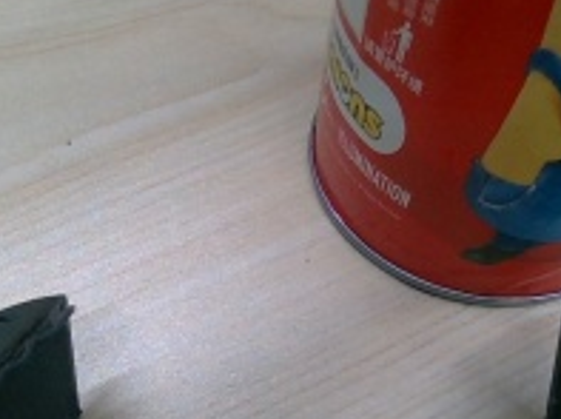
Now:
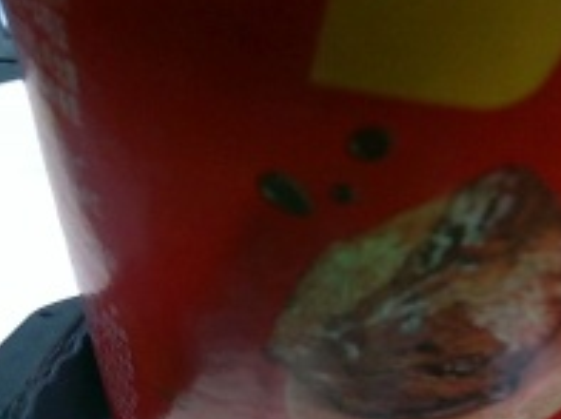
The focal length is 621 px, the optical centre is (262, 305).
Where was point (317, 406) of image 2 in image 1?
moved
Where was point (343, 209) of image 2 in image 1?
moved
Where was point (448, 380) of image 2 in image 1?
moved
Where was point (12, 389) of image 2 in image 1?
on the gripper
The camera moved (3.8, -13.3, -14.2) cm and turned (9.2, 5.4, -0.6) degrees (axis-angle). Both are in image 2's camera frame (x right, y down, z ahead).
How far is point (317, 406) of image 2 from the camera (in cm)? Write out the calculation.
Same point in image 1: it moved, so can't triangulate
Depth ≈ 5.6 cm
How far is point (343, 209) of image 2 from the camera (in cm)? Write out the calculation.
Same point in image 1: it moved, so can't triangulate
Depth ≈ 4.1 cm
